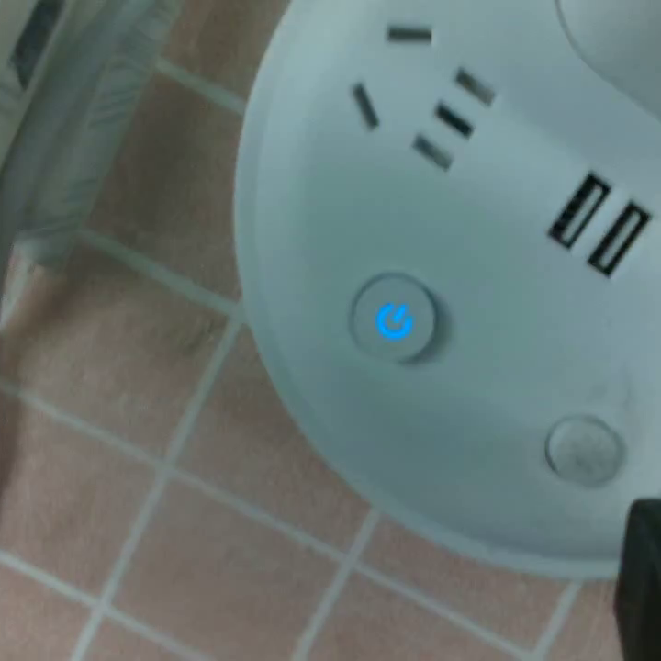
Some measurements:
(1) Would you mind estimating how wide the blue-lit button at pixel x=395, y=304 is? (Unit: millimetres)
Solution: 15 millimetres or so.
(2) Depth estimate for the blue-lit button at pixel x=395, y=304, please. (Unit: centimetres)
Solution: The blue-lit button at pixel x=395, y=304 sits about 14.9 centimetres away.
